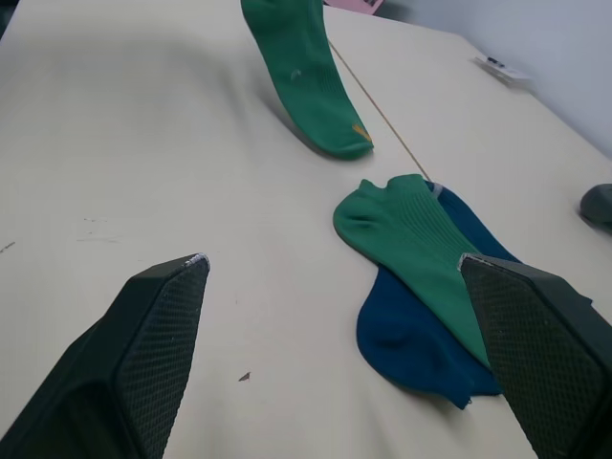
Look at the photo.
<question>How far is the spot at <251, 365> from me, looking through this camera?</question>
<answer>about 20.3 cm</answer>
<question>How far is the spot at <368, 233> from me, looking through this camera?</question>
<answer>about 30.2 cm</answer>
<question>How far is the spot at <541, 382> from me, looking through this camera?</question>
<answer>about 6.9 cm</answer>
<question>How far is the spot at <298, 126> from me, looking through this camera?</question>
<answer>about 36.9 cm</answer>
